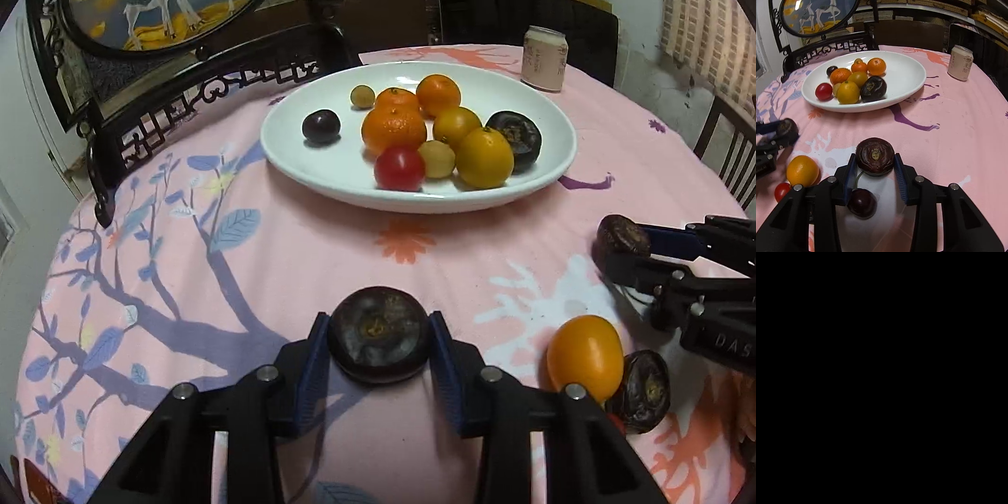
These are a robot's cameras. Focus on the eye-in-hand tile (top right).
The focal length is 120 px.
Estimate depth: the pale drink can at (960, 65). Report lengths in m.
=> I'd estimate 0.223 metres.
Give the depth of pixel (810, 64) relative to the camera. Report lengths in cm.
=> Roughly 36.2 centimetres from the viewpoint.
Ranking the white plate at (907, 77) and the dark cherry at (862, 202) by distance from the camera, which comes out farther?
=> The white plate is the farther one.
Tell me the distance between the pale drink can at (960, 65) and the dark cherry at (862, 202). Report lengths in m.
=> approx 0.335 metres
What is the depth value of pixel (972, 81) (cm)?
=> About 25.5 centimetres.
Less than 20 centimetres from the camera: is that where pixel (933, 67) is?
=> No
